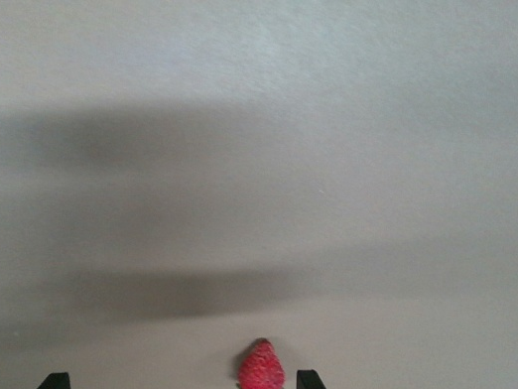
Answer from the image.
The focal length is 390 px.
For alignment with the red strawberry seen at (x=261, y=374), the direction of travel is right.
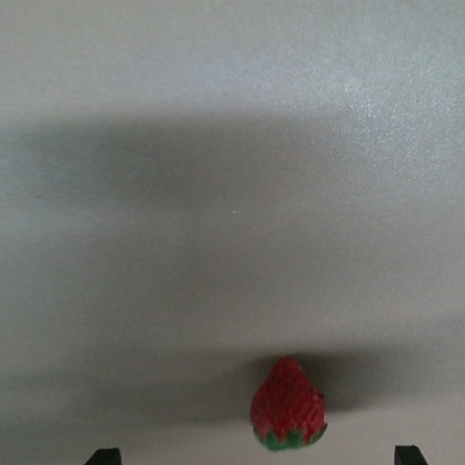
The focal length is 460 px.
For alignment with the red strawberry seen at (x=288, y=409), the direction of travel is right.
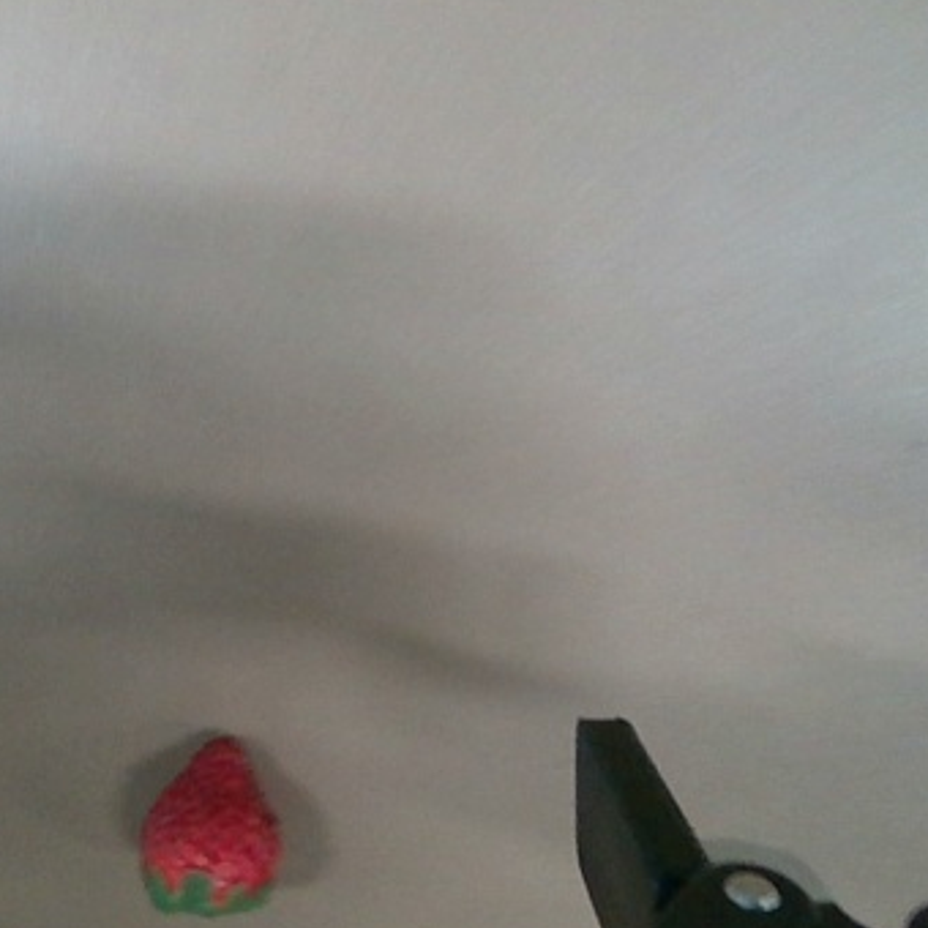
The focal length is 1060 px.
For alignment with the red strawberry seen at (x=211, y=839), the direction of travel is left.
